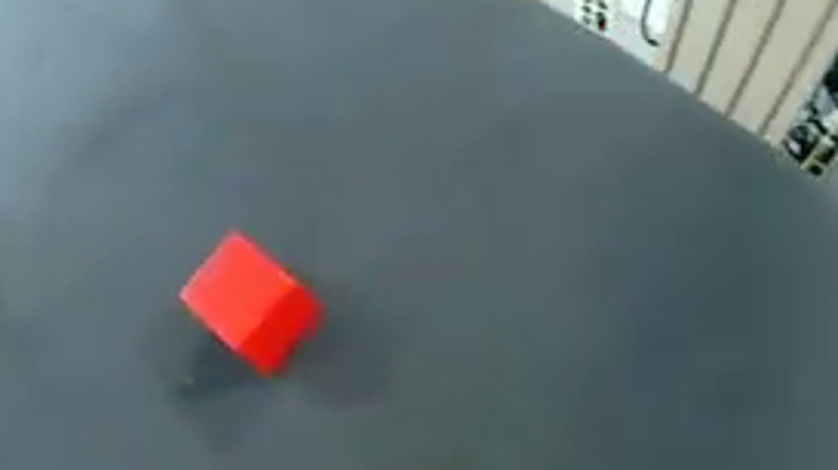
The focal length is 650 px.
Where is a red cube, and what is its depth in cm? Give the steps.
Position in the image: (250, 302)
Opposite edges: (222, 336), (280, 268)
Span in pixels = sqrt((280 - 222)^2 + (336 - 268)^2) = 89 px
True span ≈ 2.9 cm
Depth = focal length * true span / span in pixels = 650 * 2.9 / 89 = 21.2 cm
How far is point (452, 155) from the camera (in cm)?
24.3
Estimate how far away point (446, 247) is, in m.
0.23
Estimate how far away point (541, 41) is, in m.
0.26
